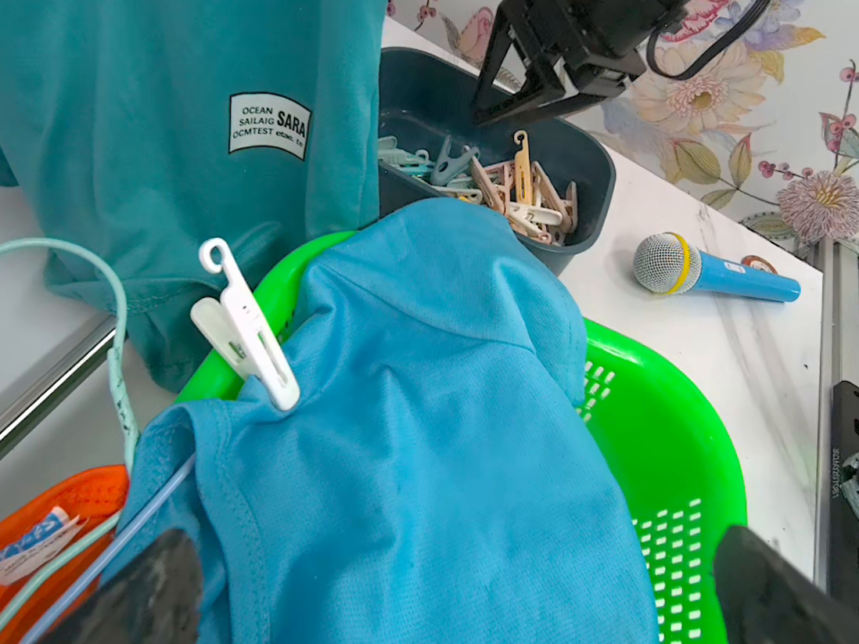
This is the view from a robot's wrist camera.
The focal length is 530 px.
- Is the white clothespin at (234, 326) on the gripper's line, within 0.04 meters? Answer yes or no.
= no
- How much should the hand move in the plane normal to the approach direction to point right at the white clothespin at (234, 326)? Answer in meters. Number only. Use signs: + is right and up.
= (-0.094, -0.034)
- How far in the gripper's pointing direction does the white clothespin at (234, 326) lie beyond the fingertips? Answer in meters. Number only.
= 0.122
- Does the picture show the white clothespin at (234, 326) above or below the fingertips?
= above
